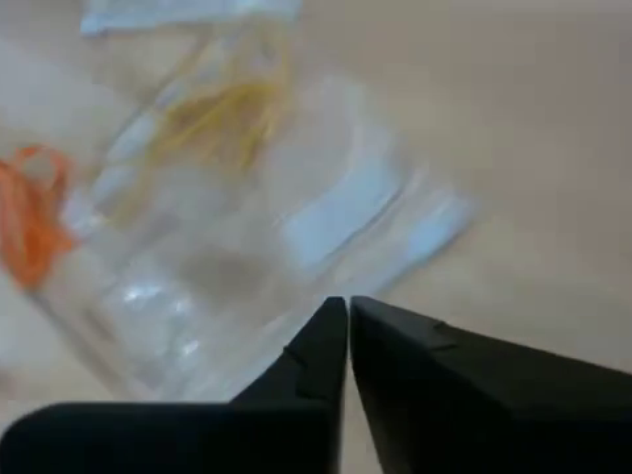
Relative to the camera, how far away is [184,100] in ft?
0.718

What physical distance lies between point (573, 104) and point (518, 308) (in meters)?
0.069

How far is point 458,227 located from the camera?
5.86 inches

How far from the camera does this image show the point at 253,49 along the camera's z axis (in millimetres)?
205

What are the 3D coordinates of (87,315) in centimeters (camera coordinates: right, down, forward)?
(-12.0, 4.1, 21.9)

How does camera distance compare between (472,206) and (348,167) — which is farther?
(348,167)

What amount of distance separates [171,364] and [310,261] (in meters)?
0.081

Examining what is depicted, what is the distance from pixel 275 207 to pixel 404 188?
0.055 metres

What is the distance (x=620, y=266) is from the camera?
127 mm

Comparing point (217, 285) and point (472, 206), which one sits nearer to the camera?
point (472, 206)

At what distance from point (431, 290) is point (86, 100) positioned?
0.763ft

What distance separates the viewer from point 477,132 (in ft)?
0.500

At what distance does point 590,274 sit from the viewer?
13.0 centimetres

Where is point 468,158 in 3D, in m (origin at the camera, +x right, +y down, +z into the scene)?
(0.054, -0.028, 0.152)

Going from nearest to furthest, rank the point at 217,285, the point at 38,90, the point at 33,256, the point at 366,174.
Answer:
the point at 366,174, the point at 217,285, the point at 33,256, the point at 38,90

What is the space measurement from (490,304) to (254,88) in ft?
0.457

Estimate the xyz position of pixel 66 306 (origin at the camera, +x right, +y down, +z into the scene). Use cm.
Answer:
(-13.6, 3.8, 22.8)

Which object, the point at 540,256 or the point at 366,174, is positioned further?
the point at 366,174

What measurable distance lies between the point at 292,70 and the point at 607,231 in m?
0.138

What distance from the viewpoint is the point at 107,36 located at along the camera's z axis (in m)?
0.259

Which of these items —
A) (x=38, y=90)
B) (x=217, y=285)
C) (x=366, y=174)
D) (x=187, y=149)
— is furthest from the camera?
(x=38, y=90)

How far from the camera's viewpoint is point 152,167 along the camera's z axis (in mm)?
220

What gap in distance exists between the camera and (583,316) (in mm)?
128
